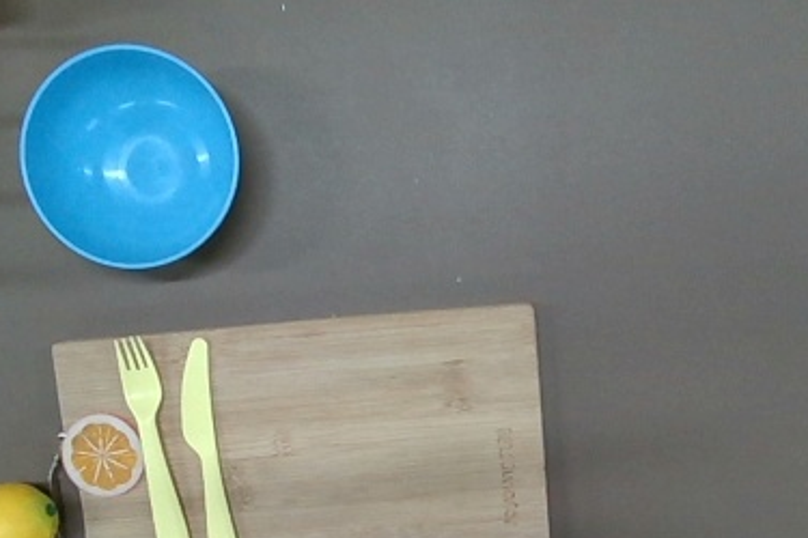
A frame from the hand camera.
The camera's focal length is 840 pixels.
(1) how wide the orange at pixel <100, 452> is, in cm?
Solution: 5.6
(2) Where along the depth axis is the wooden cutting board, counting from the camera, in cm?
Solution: 57.7
